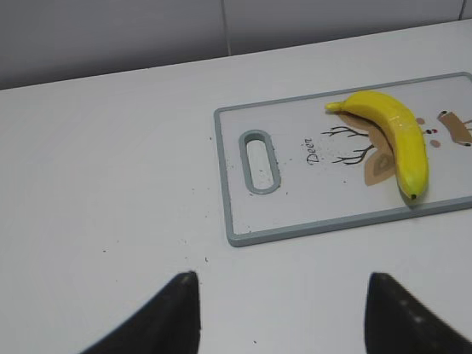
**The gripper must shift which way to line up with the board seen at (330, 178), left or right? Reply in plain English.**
My answer: right.

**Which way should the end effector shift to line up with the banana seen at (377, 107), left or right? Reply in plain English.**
Hmm, right.

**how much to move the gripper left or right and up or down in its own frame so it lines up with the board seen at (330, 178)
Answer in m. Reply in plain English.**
You'd move 0.058 m to the right and 0.078 m down.

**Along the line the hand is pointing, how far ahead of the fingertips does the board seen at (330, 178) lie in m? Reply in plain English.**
Roughly 0.346 m ahead of the tips.

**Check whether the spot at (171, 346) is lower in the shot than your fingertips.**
Yes.

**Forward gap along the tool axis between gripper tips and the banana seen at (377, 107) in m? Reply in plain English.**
Roughly 0.407 m.

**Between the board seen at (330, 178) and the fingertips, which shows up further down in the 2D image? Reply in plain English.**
In the 2D image, the fingertips appear further down.

